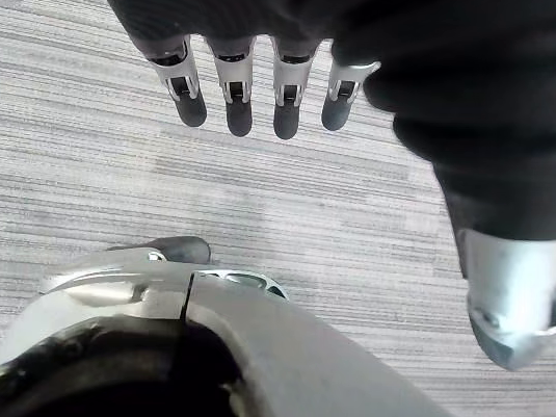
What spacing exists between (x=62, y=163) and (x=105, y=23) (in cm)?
26.9

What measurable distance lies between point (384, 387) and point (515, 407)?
83.4 cm

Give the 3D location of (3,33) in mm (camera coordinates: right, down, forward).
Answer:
(-478, -304, 538)

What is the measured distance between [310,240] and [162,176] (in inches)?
11.85

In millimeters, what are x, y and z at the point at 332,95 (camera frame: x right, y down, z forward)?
(26, -54, 151)

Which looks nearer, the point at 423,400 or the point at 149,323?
the point at 423,400

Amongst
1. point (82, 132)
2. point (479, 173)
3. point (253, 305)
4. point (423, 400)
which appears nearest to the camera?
point (479, 173)

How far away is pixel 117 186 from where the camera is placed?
55.2 cm

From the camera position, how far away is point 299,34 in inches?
3.33

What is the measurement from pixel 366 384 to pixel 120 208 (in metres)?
0.553

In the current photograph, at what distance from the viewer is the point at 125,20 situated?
0.085 meters

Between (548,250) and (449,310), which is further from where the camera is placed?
(449,310)

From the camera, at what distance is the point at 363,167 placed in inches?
25.75

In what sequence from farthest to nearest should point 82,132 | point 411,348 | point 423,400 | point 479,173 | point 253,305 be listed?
1. point 411,348
2. point 82,132
3. point 253,305
4. point 423,400
5. point 479,173

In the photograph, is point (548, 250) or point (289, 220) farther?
point (289, 220)

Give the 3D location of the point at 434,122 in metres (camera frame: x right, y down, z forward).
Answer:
(0.034, -0.019, 0.069)

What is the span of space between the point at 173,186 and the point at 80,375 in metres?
0.483

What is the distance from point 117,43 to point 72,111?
0.497 ft

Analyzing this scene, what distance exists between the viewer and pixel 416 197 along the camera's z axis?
670mm

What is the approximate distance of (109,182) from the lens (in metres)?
0.550

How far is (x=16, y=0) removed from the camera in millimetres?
547

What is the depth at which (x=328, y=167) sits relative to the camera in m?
0.639

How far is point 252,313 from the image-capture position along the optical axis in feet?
0.438
